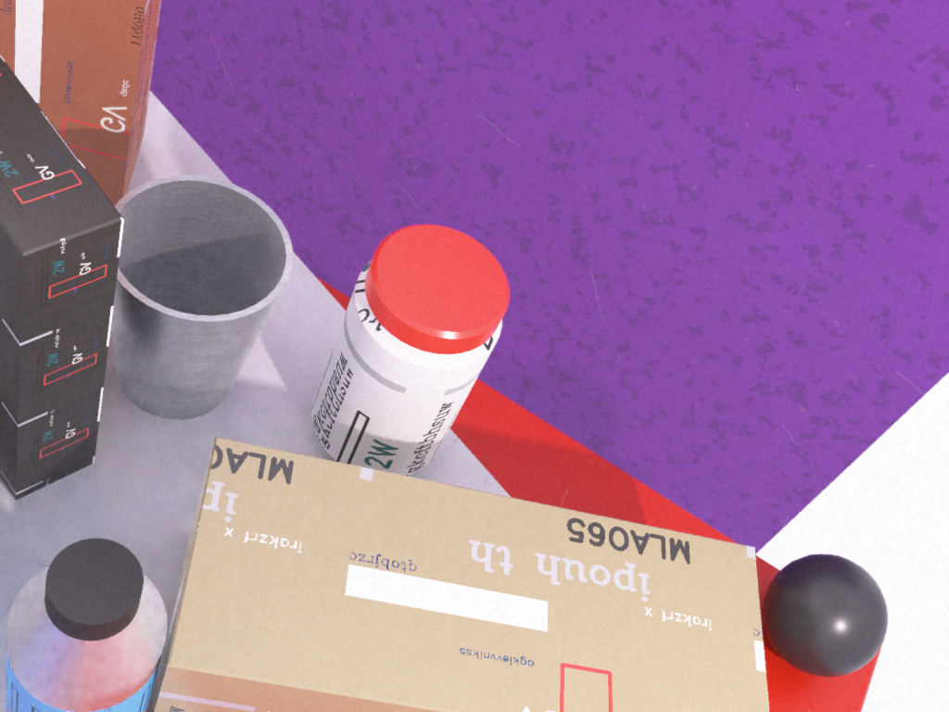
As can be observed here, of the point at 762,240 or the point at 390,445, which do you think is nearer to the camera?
the point at 390,445

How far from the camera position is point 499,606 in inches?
18.94

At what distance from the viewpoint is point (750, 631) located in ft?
1.668

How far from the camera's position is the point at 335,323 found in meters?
0.638

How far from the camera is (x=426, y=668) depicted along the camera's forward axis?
45.8 centimetres

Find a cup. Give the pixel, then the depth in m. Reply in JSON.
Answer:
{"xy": [196, 273], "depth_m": 0.580}

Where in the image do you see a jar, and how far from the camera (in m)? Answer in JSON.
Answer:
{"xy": [410, 349], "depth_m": 0.512}

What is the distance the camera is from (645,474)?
3.451 feet

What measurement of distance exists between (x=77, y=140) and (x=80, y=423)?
152 mm

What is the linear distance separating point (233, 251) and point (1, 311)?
0.454 ft

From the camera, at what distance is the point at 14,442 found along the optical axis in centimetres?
50.0

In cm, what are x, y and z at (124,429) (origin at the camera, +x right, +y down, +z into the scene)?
(-15.8, 3.3, 56.9)

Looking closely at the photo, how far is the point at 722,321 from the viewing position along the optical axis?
0.903 metres

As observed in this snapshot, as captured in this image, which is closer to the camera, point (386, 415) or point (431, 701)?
point (431, 701)

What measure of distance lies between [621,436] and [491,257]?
52.6 cm

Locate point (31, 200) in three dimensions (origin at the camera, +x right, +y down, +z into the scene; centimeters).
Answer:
(-14.7, -5.1, 41.8)

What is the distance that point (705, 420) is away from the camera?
0.977m

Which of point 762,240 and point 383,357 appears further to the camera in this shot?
point 762,240

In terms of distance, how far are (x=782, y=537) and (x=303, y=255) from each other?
0.824 m
